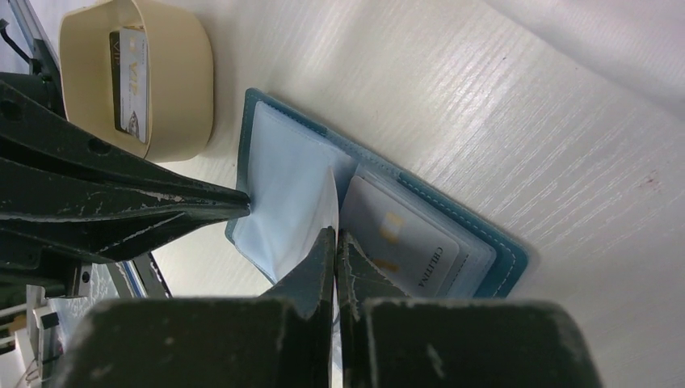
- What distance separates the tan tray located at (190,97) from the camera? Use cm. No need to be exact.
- roughly 21 centimetres
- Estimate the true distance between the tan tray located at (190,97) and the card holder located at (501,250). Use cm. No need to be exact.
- roughly 19 centimetres
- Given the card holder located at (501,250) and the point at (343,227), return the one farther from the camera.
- the point at (343,227)
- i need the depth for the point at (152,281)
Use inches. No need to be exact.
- roughly 14 inches
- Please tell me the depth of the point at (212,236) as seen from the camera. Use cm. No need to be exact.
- roughly 26 centimetres
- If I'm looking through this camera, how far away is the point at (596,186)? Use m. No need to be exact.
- roughly 0.10 metres
